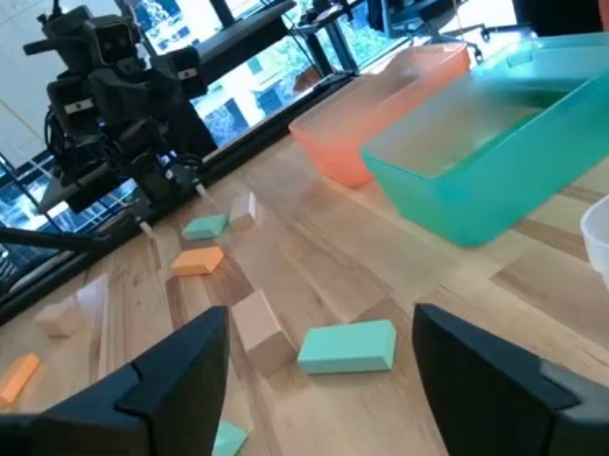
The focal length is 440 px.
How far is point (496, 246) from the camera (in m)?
0.315
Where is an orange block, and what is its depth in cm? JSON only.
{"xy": [22, 369], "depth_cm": 51.4}
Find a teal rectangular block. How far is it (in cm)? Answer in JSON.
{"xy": [204, 227], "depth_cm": 58.0}
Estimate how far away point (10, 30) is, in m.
2.626
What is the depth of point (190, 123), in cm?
109.6
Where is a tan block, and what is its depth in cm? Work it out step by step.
Location: (268, 346)
Edges: (243, 344), (278, 323)
Apparent span = sqrt((278 - 243)**2 + (344 - 323)**2) = 41 px
Physical span ~ 3.0 cm
Distance from the camera = focal length * physical span / apparent span = 440 * 3.0 / 41 = 32.2 cm
